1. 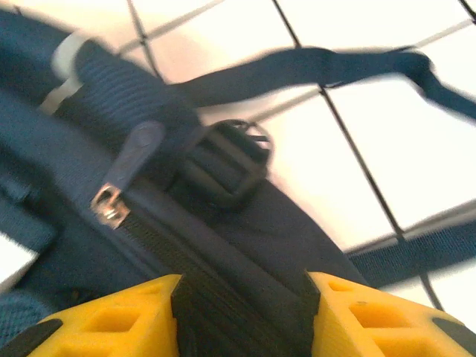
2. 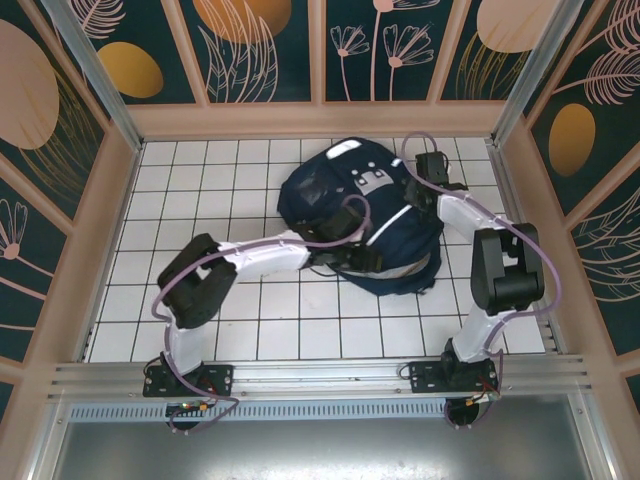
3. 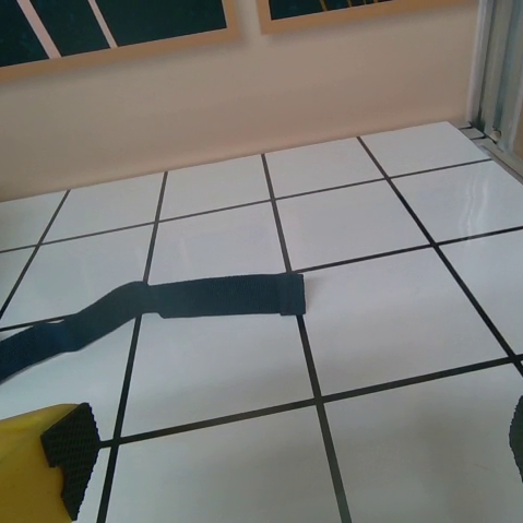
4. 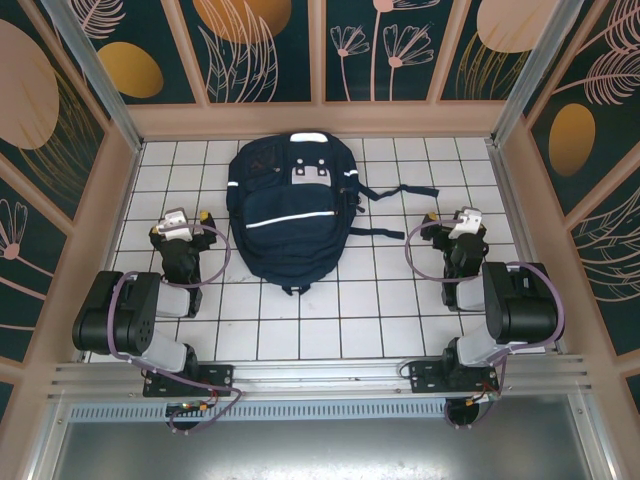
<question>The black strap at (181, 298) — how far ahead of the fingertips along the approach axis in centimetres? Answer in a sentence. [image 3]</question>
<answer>The along-axis distance from the fingertips to the black strap at (181, 298) works out to 16.0 cm.</answer>
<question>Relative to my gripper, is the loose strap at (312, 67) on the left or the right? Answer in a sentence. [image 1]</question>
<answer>Relative to my fingers, the loose strap at (312, 67) is on my right.</answer>
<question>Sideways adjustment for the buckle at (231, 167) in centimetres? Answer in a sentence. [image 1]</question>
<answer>The left-right offset of the buckle at (231, 167) with respect to the end effector is 0.5 cm left.</answer>
